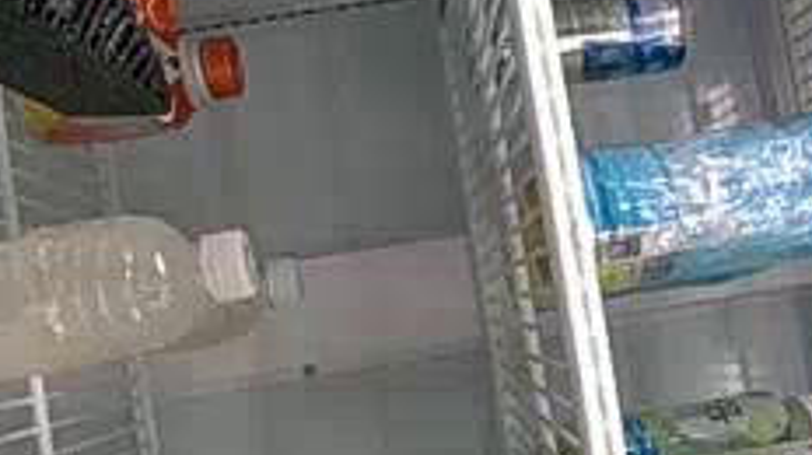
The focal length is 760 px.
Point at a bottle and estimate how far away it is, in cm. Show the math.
Location: (71, 299)
Edge pixels: (43, 229), (69, 370)
Span in pixels = sqrt((69 - 43)^2 + (370 - 229)^2) = 143 px
Physical span ≈ 6.0 cm
Distance from the camera = focal length * physical span / span in pixels = 760 * 6.0 / 143 = 31.9 cm
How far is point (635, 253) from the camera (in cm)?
32.0
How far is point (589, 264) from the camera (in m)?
0.271
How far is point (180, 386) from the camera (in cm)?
60.4
